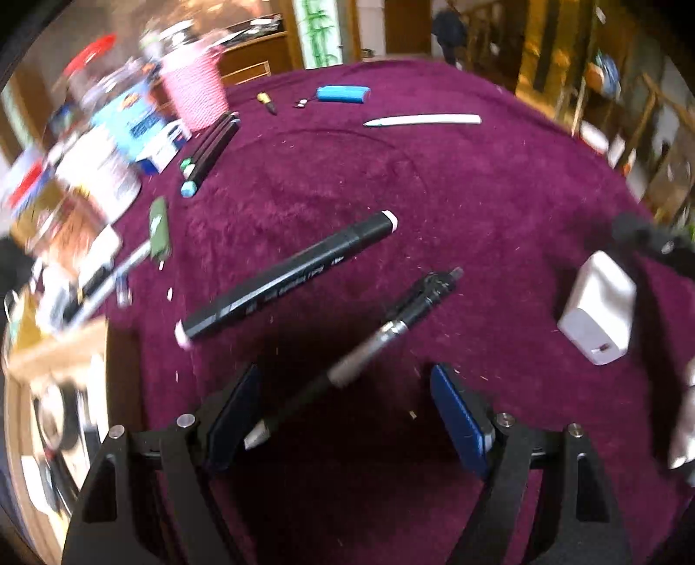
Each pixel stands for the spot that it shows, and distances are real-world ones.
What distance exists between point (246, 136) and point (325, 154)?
128 millimetres

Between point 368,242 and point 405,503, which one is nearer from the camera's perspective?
point 405,503

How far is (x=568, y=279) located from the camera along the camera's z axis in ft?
0.45

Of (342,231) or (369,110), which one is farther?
(369,110)

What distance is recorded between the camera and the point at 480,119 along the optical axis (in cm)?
25.6

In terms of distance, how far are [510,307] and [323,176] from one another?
16.8cm

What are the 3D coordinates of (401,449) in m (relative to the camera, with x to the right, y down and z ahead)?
(0.025, 0.072, 0.105)

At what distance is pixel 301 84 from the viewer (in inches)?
14.13

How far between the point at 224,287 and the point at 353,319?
8.4cm

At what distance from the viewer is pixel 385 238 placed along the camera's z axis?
165 mm

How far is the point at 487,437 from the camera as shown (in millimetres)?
64

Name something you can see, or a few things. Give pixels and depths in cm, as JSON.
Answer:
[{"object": "green pen", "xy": [157, 228], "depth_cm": 18.3}, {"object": "black-and-silver pen", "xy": [369, 348], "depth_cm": 12.3}, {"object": "purple tablecloth", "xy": [456, 209], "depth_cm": 17.5}]

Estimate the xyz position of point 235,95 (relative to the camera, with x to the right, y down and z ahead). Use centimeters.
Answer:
(-20.5, -36.2, 36.3)

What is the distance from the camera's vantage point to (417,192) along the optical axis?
0.609ft

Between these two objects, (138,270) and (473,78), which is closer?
(138,270)

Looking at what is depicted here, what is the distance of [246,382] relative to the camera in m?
0.10

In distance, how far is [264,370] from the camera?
0.13 m

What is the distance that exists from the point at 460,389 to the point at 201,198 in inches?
9.68
